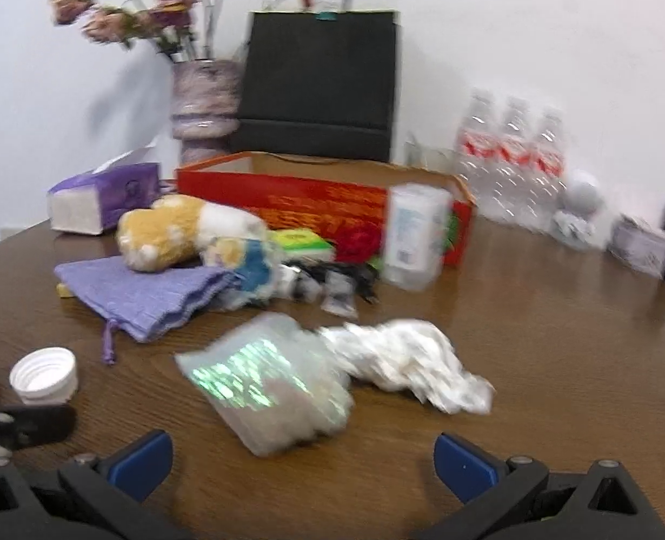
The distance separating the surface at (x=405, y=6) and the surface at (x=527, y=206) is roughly 41.6 cm.
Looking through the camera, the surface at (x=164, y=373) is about 20.9 cm away.
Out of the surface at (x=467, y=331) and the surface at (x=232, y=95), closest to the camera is the surface at (x=467, y=331).
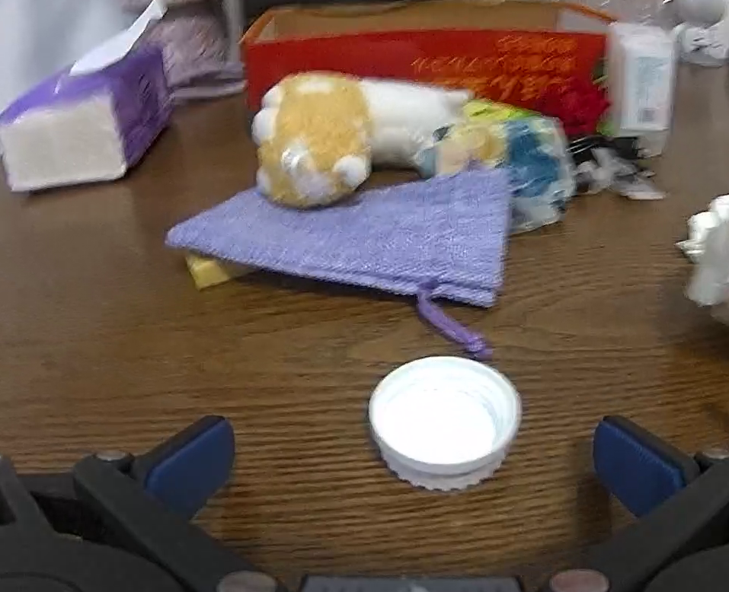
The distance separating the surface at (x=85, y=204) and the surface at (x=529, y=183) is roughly 27.0 cm.
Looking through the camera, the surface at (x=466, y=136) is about 27.5 cm away.
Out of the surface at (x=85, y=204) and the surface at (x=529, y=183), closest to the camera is the surface at (x=529, y=183).
